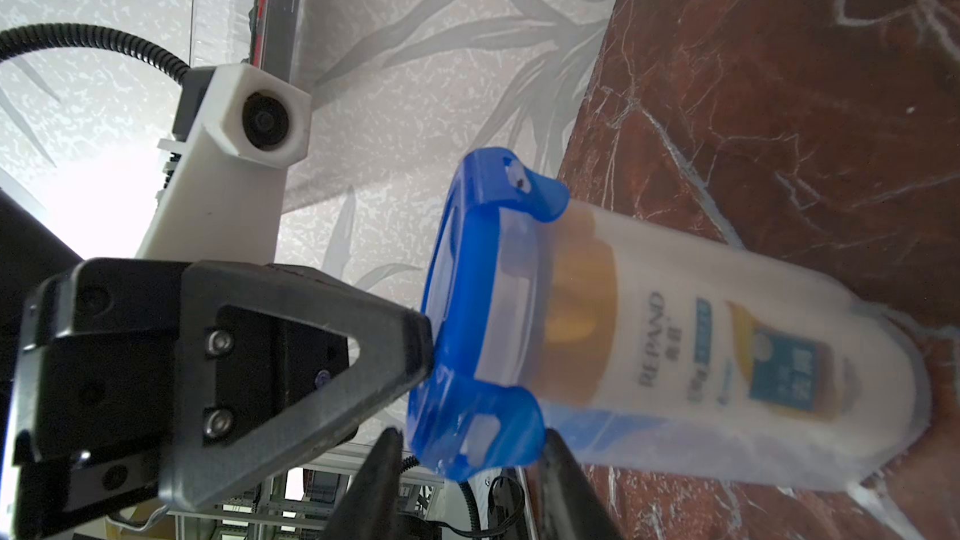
how should the end effector move to reach the lid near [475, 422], relative to itself
(in millimetres) Roughly is fine.
Answer: 2 right, 9 up, 1 back
